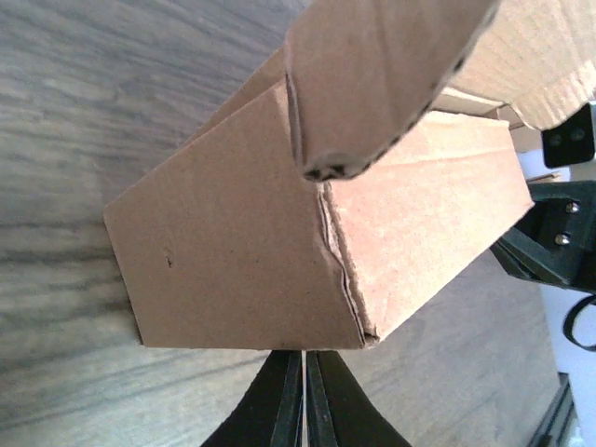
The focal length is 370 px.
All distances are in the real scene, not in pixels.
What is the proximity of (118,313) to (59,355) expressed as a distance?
0.02m

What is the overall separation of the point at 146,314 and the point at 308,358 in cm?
6.4

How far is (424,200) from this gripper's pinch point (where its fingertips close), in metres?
0.05

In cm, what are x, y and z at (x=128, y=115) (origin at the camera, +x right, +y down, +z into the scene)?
(-6.5, -4.2, 13.7)

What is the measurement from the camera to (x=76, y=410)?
0.352 ft

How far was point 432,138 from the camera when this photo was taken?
11.2 cm

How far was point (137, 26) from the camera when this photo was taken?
0.15 m

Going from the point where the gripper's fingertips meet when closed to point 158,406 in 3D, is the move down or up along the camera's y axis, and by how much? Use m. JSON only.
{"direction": "down", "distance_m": 0.027}

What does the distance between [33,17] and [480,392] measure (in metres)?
0.40

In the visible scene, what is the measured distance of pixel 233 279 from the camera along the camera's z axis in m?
0.08

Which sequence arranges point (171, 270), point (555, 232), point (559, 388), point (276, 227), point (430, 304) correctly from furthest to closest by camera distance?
point (559, 388)
point (430, 304)
point (555, 232)
point (171, 270)
point (276, 227)

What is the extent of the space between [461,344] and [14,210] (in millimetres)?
329

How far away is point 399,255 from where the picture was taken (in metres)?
0.08

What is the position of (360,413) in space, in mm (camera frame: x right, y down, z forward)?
(9, 30, 58)

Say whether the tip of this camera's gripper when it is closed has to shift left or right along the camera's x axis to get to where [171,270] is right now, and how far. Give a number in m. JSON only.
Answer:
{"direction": "left", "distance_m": 0.036}

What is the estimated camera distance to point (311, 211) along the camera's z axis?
6.6cm

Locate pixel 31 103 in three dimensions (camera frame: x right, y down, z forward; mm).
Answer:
(-85, -39, 114)

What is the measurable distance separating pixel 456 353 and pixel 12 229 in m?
0.32

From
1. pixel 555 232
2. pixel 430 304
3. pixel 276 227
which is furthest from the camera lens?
pixel 430 304

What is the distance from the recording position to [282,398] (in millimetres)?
63

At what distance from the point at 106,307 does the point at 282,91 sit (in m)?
0.10

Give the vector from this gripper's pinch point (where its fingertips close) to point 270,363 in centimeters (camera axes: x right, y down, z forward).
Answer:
(-0.7, -0.6, -1.8)

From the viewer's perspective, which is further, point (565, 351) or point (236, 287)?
point (565, 351)

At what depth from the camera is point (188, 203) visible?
0.09 m

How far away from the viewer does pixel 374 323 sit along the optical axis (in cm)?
6.8

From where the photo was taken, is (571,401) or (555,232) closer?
(555,232)
